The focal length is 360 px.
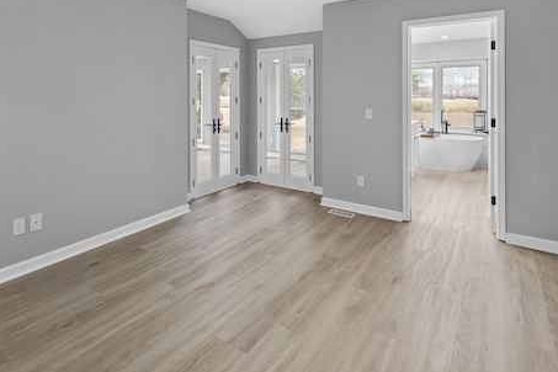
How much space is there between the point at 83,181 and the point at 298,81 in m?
3.46

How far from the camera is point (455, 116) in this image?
25.1ft

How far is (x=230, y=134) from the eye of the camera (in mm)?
5781

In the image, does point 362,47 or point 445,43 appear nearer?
point 362,47

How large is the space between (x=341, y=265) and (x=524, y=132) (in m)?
2.18

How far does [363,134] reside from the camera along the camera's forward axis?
14.6 feet

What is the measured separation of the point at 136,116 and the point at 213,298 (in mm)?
2231

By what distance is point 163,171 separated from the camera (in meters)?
4.22

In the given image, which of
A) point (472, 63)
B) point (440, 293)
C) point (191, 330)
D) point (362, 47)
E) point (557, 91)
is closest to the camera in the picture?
point (191, 330)

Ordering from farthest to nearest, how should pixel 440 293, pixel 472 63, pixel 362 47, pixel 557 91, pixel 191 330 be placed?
pixel 472 63
pixel 362 47
pixel 557 91
pixel 440 293
pixel 191 330

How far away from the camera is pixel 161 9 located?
391 cm

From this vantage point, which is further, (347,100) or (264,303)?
(347,100)

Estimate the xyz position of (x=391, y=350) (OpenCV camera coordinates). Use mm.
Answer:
(629, 917, 2112)

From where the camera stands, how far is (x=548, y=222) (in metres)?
3.47

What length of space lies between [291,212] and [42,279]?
2708mm

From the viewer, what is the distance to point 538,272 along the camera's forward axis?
3.05 meters

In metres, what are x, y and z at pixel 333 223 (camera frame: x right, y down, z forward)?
(0.63, 0.42, 4.25)

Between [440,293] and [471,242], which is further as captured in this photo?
[471,242]

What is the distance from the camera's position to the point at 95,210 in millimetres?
3531

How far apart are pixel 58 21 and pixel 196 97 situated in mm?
2098

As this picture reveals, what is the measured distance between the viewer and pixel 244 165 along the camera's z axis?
623 cm

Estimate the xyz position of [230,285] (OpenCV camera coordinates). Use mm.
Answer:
(-372, 754, 2830)

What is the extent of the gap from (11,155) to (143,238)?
55.7 inches
